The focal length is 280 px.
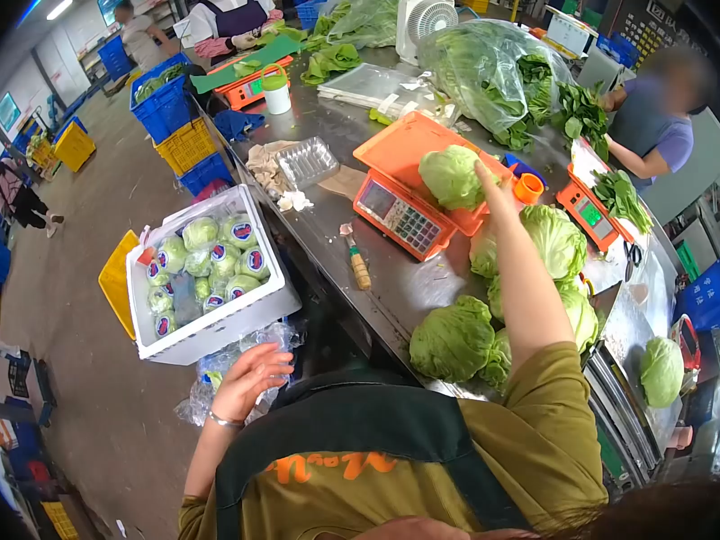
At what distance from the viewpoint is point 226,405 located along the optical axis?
0.318 metres

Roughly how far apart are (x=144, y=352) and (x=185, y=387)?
77.9 cm

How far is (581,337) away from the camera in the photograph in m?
0.347

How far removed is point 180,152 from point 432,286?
5.021 ft

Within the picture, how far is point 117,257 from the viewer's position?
1.120 metres

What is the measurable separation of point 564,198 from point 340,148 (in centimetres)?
67.7

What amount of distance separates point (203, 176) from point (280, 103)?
100.6 centimetres

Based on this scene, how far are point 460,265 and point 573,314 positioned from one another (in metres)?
0.280

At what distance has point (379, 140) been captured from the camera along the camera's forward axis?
22.46 inches

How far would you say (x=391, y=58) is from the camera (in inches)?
40.18

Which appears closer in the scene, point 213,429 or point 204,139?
point 213,429

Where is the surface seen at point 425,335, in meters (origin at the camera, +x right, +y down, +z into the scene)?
(0.110, 0.111, 0.450)

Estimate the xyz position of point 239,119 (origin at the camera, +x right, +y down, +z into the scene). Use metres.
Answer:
(-0.387, -0.485, 0.730)

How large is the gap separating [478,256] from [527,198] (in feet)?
0.943

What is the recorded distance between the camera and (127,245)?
1.161 metres

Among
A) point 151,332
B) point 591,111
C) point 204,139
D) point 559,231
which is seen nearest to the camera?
point 559,231

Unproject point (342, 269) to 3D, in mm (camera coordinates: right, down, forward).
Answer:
(-38, -1, 590)

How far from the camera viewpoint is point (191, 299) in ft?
2.886

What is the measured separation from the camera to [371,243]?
0.610 metres

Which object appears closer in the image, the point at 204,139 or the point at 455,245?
the point at 455,245

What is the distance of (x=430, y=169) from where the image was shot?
1.487ft

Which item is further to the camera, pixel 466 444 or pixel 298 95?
pixel 298 95

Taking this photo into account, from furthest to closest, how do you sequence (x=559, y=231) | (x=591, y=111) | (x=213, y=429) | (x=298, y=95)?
(x=298, y=95) → (x=591, y=111) → (x=559, y=231) → (x=213, y=429)
